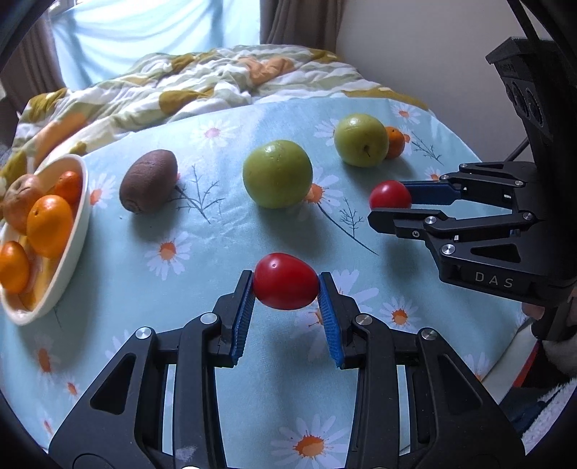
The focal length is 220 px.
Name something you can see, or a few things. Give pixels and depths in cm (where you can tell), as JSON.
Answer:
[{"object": "round daisy-print tablecloth", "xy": [202, 260], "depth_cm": 15.1}, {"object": "kiwi", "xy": [148, 180], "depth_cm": 14.6}, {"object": "cloth", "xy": [217, 234], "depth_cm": 16.2}, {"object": "bowl", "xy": [80, 222]}]

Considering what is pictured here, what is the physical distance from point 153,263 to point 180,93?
1.890ft

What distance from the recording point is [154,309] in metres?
0.13

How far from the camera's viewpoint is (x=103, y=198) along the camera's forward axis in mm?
170

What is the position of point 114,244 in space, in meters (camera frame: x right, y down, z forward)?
(-0.148, 0.021, 0.148)

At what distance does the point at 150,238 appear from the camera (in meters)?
0.15

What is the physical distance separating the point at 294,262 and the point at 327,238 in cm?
6.5

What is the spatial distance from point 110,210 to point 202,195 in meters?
0.10

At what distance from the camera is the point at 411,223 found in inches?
4.74

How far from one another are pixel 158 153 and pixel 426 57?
90.9 cm

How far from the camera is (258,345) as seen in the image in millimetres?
125

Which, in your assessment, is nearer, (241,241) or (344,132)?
(241,241)

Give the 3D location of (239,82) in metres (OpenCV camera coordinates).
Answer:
(-0.142, -0.415, 0.568)

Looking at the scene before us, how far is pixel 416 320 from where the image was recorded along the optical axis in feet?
0.45

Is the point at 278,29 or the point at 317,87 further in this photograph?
the point at 278,29

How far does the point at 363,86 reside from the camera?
0.60 m

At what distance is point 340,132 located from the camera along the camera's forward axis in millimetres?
187
